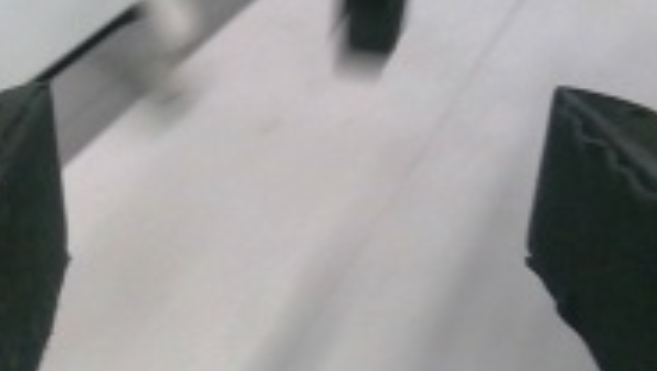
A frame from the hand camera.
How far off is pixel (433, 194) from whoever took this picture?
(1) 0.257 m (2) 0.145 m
(1) 0.257 m
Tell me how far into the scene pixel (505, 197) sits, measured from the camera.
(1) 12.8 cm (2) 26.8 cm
(2) 26.8 cm
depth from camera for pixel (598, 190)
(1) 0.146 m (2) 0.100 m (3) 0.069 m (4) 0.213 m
(2) 0.100 m
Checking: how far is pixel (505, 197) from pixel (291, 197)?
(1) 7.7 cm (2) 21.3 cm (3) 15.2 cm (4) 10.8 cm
(1) 7.7 cm
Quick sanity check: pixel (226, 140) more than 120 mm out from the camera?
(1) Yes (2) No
(1) Yes
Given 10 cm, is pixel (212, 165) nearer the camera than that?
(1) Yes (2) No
(2) No
